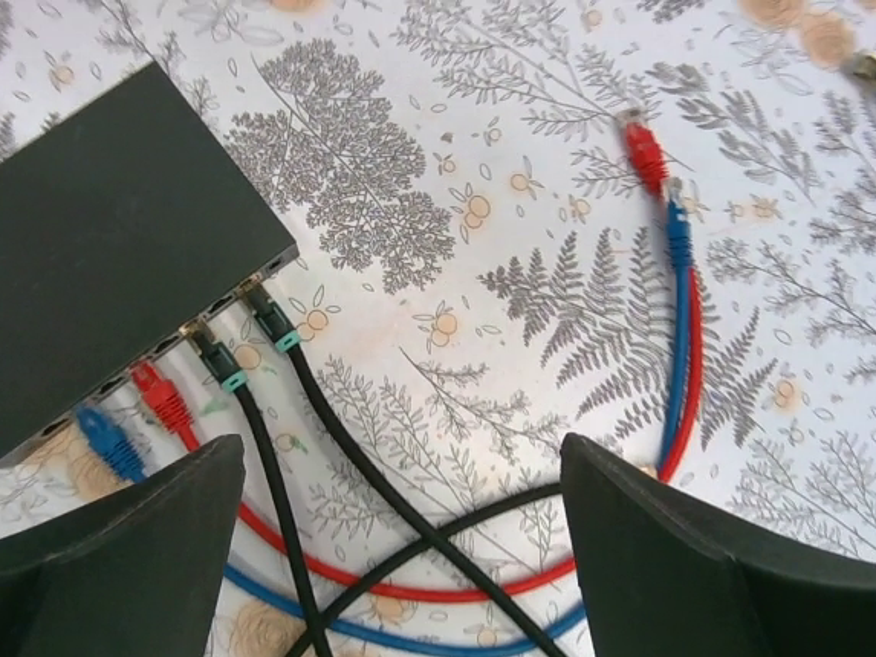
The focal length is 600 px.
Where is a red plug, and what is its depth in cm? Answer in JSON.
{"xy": [645, 153], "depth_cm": 29.3}
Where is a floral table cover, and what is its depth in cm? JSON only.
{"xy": [483, 320], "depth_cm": 28.9}
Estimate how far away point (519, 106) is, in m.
0.297
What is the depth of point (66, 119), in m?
0.251
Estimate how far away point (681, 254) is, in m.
0.294
